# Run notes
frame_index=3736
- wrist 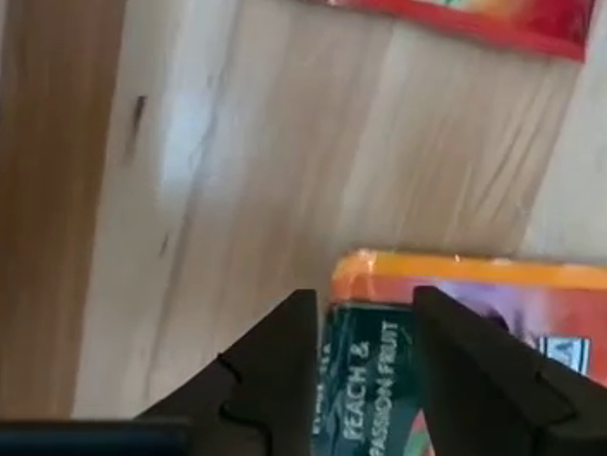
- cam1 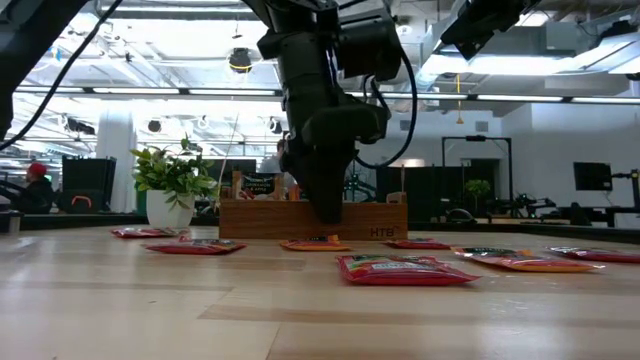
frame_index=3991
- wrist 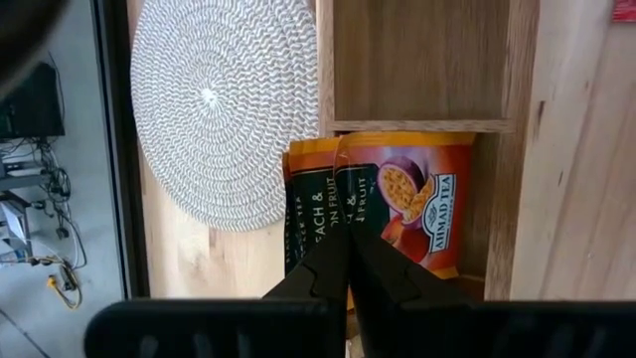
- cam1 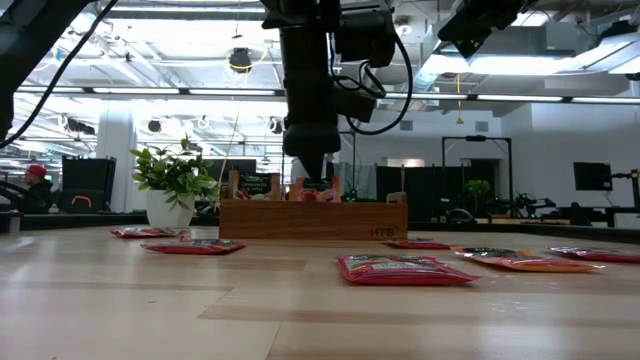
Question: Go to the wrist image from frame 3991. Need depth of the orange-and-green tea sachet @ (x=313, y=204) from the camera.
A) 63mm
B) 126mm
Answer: B

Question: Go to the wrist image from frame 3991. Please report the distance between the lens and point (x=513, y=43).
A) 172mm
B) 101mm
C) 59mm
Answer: B

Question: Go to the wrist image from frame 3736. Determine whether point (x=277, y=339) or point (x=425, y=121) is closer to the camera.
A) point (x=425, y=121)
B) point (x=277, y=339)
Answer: B

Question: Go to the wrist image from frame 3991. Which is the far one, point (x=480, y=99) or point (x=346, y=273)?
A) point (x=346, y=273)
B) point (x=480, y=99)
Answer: B

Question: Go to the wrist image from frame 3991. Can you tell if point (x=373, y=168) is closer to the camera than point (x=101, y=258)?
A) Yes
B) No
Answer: A

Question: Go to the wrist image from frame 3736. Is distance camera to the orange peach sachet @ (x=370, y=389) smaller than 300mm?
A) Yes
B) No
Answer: A

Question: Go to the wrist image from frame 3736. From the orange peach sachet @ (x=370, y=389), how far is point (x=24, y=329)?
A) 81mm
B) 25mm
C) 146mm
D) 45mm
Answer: A

